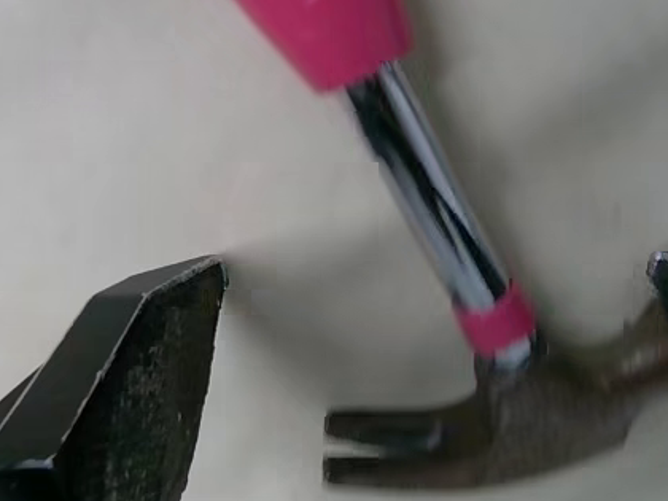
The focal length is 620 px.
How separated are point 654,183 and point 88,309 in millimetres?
83

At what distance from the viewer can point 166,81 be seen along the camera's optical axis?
0.295 ft

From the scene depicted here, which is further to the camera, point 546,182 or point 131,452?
point 546,182

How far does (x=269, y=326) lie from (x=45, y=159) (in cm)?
4.3

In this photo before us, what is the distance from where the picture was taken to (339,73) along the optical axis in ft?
0.273

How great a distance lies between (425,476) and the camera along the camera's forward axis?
0.109 m

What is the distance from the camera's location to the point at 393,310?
10.2cm

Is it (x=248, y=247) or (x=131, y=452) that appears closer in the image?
(x=131, y=452)

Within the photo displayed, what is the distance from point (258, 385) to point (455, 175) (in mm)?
49

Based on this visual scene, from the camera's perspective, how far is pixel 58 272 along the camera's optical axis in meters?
0.103

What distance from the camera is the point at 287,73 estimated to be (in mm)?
89

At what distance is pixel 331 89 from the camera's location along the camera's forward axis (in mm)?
86

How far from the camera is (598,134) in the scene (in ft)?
0.300

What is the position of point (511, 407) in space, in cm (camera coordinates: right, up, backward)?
(2.9, -2.6, -10.2)

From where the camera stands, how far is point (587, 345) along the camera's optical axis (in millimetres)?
105

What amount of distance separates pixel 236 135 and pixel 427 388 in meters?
0.054

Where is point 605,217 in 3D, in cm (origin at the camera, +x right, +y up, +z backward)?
(4.4, 0.5, -9.7)

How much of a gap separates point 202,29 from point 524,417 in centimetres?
7.8

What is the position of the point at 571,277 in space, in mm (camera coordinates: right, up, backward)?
(39, -4, -101)

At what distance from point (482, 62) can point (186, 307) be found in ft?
0.176

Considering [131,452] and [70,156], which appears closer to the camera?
[131,452]
